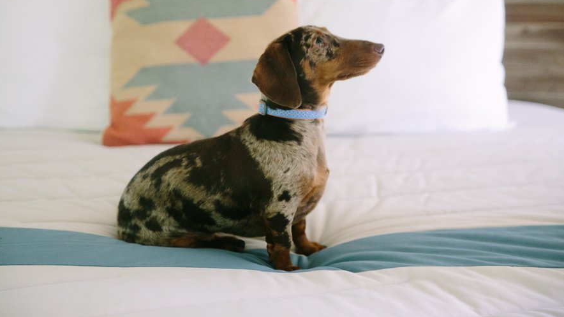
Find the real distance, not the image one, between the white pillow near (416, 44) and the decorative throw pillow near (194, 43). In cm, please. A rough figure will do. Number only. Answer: 48
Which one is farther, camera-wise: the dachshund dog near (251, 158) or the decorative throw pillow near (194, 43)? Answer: decorative throw pillow
